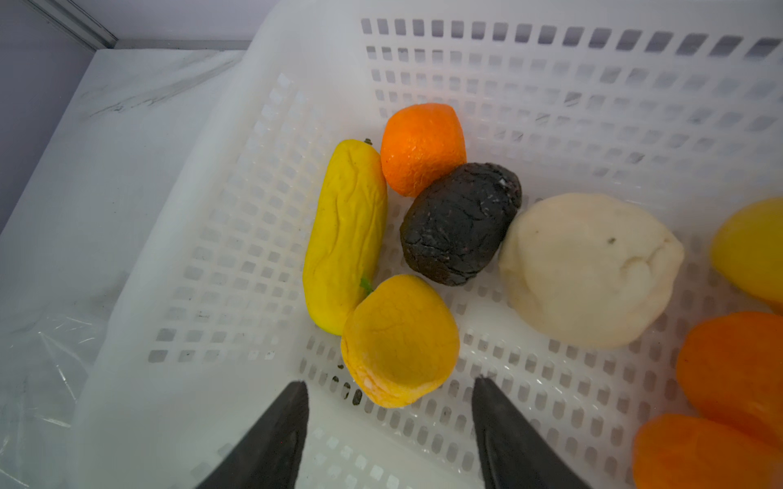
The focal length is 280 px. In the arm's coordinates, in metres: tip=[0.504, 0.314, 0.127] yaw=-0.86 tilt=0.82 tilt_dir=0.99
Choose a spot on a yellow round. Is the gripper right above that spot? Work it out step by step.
Yellow round: at (400, 338)
Going straight down, the gripper lands at: (406, 377)
Offset right in the image ~ -0.002 m
Offset up in the image ~ 0.016 m
Image right, in the arm's axes = (cos(yaw), sin(yaw)) = (cos(-0.86), sin(-0.86)) = (0.652, -0.758)
Image up, in the arm's axes = (-sin(yaw), cos(yaw)) = (0.758, 0.652)
Move = offset right * image right + offset up * image up = -0.002 * (0.652, -0.758) + 0.016 * (0.758, 0.652) = (0.011, 0.012) m
Goal = tip + move = (0.504, 0.314) + (0.011, 0.012) = (0.515, 0.326) m
Length of the move = sqrt(0.011**2 + 0.012**2) = 0.016 m
Lined up (within 0.02 m)? 0.016 < 0.02, so yes
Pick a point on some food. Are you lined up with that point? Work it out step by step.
Food: at (588, 271)
Going straight down, the gripper lands at: (406, 377)
Offset right in the image ~ 0.079 m
Offset up in the image ~ 0.040 m
Image right, in the arm's axes = (cos(yaw), sin(yaw)) = (cos(-0.86), sin(-0.86)) = (0.652, -0.758)
Image up, in the arm's axes = (-sin(yaw), cos(yaw)) = (0.758, 0.652)
Move = offset right * image right + offset up * image up = 0.079 * (0.652, -0.758) + 0.040 * (0.758, 0.652) = (0.082, -0.034) m
Goal = tip + move = (0.504, 0.314) + (0.082, -0.034) = (0.586, 0.280) m
Length of the move = sqrt(0.082**2 + (-0.034)**2) = 0.089 m
Lined up (within 0.02 m)? 0.089 >= 0.02, so no
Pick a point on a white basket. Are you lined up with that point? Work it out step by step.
White basket: at (551, 84)
Going straight down, the gripper lands at: (406, 377)
Offset right in the image ~ 0.082 m
Offset up in the image ~ 0.132 m
Image right, in the arm's axes = (cos(yaw), sin(yaw)) = (cos(-0.86), sin(-0.86)) = (0.652, -0.758)
Image up, in the arm's axes = (-sin(yaw), cos(yaw)) = (0.758, 0.652)
Move = offset right * image right + offset up * image up = 0.082 * (0.652, -0.758) + 0.132 * (0.758, 0.652) = (0.154, 0.024) m
Goal = tip + move = (0.504, 0.314) + (0.154, 0.024) = (0.658, 0.338) m
Length of the move = sqrt(0.154**2 + 0.024**2) = 0.156 m
Lined up (within 0.02 m)? 0.156 >= 0.02, so no
